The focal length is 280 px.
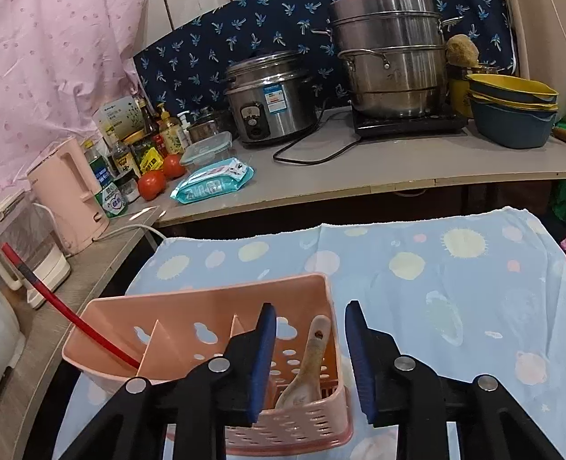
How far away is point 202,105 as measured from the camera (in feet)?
3.46

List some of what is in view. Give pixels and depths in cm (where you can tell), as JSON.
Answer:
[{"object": "red chopstick", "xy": [69, 314]}, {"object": "pink perforated utensil holder", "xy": [218, 314], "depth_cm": 17.1}, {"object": "light blue patterned cloth", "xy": [466, 300], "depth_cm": 24.9}, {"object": "beige rice spoon", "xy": [308, 368]}]

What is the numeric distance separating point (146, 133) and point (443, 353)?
3.636 feet

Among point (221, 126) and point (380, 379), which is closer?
point (380, 379)

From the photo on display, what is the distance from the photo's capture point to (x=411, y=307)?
10.55 inches

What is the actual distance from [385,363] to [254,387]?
1.59 inches

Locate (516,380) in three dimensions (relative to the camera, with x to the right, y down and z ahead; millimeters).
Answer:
(207, 134, 157)

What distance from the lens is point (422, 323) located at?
247mm

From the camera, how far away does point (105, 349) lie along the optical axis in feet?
0.58

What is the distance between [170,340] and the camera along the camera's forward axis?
0.611 feet

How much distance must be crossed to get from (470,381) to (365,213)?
363 millimetres

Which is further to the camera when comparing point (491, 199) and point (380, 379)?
point (491, 199)

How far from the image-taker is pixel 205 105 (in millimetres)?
1055

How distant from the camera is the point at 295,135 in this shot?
0.77 m

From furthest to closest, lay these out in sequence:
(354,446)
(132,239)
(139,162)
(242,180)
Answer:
(139,162) > (242,180) > (132,239) > (354,446)

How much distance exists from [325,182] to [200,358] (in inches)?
15.35

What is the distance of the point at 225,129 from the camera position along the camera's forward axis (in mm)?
932

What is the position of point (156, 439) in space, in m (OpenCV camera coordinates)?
(-0.038, 0.059, 0.057)
